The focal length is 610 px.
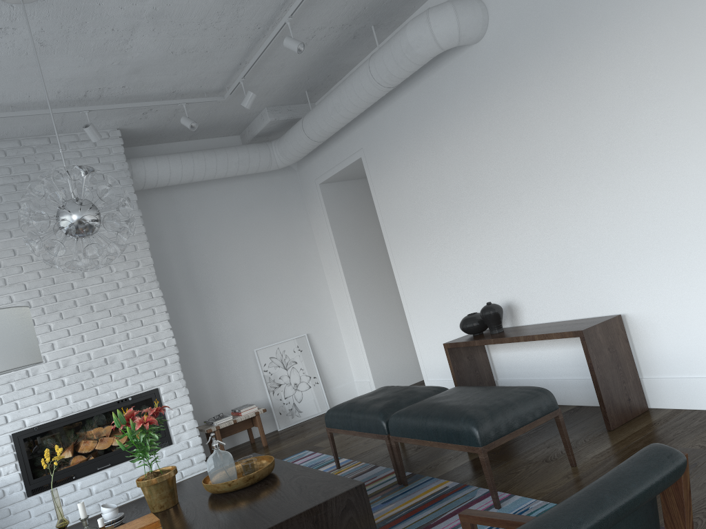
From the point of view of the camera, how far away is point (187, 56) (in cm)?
456

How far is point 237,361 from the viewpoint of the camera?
21.0 feet

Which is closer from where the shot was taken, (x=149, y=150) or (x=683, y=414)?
(x=683, y=414)

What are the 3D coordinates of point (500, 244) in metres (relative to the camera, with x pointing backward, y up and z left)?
(-4.64, 0.15, -1.12)

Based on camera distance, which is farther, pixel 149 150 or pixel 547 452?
pixel 149 150

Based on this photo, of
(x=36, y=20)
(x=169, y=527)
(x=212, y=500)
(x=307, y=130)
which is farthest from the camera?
(x=307, y=130)

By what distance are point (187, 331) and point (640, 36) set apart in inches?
186

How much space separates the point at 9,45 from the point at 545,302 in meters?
3.90

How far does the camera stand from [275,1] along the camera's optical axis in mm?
4104

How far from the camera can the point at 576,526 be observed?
1162 mm

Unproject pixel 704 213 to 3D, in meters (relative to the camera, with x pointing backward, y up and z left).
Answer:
(-3.32, 0.28, -1.91)

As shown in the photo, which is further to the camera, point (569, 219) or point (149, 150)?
point (149, 150)

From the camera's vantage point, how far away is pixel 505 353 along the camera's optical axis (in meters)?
4.85

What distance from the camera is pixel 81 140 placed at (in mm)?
5439

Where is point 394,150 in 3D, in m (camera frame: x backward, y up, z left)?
(-5.50, 1.03, -0.37)

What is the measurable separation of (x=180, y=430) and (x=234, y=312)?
4.74 ft

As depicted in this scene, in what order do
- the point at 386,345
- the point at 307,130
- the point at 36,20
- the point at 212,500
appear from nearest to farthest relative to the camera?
the point at 212,500 → the point at 36,20 → the point at 307,130 → the point at 386,345

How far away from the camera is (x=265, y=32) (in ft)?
14.8

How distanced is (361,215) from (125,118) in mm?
2736

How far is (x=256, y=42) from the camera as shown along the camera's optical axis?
4.64m

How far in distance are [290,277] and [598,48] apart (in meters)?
4.14

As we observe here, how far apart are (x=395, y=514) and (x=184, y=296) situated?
12.2 ft

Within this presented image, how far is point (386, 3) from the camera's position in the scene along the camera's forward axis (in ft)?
15.1
